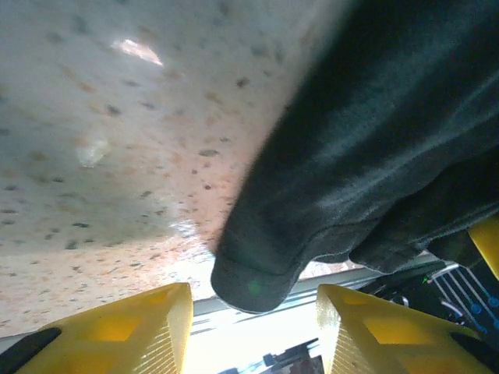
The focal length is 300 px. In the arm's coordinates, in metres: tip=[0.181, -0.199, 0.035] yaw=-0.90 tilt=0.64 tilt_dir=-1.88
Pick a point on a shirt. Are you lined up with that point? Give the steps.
Shirt: pixel (374, 155)
Going straight down, the gripper lands at: (231, 241)
Error right in the image ≈ 0.041 m
Error up in the image ≈ 0.032 m
Image right, in the arm's axes = (cos(yaw), sin(yaw)) = (cos(-0.90), sin(-0.90)) = (0.622, -0.783)
Image up, in the arm's axes = (-sin(yaw), cos(yaw)) = (0.783, 0.622)
Move = error right × image right + error up × image up = 0.041 × (0.622, -0.783) + 0.032 × (0.783, 0.622) = (0.051, -0.012) m
Goal = tip + move = (0.181, -0.199) + (0.051, -0.012) = (0.232, -0.211) m
Length of the move = √(0.051² + (-0.012)²) = 0.052 m
Lined up (within 0.02 m)? 0.052 ≥ 0.02, so no
